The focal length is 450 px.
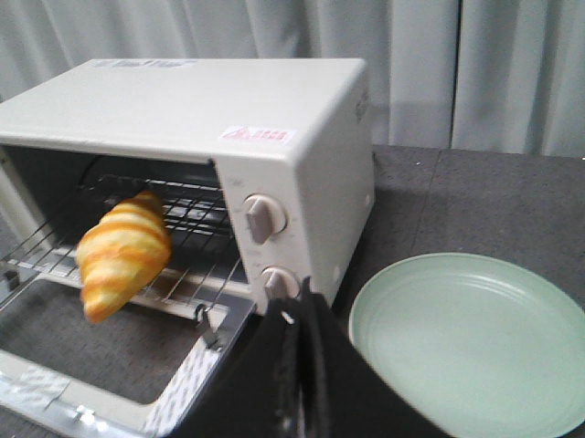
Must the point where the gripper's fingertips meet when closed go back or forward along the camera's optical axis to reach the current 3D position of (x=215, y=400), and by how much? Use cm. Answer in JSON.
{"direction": "back", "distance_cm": 4.6}

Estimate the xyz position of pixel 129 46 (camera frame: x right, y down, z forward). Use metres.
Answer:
(-0.283, -0.286, 0.801)

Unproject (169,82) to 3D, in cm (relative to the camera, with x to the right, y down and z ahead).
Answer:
(-12.2, -12.8, 45.8)

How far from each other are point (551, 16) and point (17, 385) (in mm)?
684

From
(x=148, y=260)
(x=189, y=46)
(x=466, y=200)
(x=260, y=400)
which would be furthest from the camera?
(x=189, y=46)

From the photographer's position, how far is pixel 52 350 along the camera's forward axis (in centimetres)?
45.2

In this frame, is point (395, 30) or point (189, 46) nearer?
point (395, 30)

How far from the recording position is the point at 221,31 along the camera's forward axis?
704mm

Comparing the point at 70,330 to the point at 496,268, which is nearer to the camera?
the point at 496,268

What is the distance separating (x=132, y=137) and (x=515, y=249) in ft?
1.317

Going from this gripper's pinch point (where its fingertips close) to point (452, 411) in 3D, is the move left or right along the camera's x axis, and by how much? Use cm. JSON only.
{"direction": "right", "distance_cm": 12.1}

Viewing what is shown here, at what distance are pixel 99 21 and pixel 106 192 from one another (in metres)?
0.392

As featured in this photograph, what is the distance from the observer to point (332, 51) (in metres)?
0.660

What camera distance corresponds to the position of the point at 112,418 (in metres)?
0.344

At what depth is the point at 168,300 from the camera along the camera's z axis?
0.434 meters

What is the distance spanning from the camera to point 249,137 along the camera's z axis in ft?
1.072

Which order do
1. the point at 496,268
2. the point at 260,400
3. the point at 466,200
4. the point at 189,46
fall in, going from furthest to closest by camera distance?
the point at 189,46, the point at 466,200, the point at 496,268, the point at 260,400

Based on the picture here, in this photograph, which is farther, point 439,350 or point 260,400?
point 439,350

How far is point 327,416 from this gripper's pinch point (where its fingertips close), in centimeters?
5.2

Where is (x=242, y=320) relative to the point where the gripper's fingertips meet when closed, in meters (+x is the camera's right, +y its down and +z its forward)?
(-0.045, 0.068, 0.283)

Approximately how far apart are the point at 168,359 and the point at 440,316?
257 mm

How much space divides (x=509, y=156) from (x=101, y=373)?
0.581 metres

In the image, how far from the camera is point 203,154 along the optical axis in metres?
0.323

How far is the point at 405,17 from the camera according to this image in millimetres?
592

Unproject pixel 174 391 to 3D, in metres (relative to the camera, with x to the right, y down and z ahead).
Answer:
(-0.090, 0.143, 0.354)

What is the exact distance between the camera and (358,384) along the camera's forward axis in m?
0.074

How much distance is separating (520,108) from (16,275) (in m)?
0.649
